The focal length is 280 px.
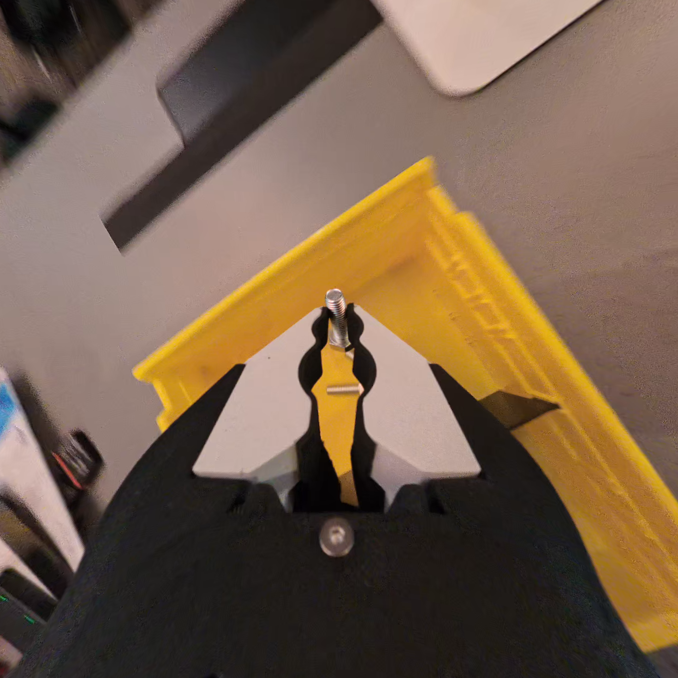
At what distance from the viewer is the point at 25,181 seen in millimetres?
349

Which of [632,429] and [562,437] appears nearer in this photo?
[562,437]

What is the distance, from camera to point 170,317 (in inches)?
11.87

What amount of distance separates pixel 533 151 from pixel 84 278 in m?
0.47

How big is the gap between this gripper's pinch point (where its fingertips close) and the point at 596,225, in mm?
211

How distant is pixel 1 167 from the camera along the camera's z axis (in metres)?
1.33

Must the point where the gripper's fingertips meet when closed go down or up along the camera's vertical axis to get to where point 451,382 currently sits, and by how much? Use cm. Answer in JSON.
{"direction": "down", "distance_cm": 2.9}

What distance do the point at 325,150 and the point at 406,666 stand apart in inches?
12.22

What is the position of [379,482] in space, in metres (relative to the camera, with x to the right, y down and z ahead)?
(0.010, 0.037, 0.073)

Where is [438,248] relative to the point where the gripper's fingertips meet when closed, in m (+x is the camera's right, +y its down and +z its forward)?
(0.063, -0.042, 0.029)

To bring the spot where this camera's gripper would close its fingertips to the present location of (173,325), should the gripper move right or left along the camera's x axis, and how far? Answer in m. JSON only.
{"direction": "left", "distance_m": 0.175}

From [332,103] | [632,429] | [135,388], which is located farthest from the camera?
[135,388]

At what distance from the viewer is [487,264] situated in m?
0.14

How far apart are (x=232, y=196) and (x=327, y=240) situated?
0.596ft

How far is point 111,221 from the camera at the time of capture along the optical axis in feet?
1.04

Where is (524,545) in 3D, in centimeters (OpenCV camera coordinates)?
(3.3, 3.7, 5.1)

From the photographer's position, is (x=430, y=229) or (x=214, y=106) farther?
(x=214, y=106)

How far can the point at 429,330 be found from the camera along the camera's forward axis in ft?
0.78

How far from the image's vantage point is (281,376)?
0.293 feet

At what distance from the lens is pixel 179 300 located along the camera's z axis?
299mm

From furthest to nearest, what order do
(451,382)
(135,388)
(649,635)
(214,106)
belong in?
(135,388) > (214,106) > (649,635) > (451,382)

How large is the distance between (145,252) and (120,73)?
0.655 ft

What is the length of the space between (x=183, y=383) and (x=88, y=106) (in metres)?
0.36

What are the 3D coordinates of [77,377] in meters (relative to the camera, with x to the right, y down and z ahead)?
(-0.310, 0.045, 0.337)

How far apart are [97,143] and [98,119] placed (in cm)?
2.6

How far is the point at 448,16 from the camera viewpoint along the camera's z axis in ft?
0.76

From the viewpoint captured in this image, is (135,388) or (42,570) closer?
(135,388)
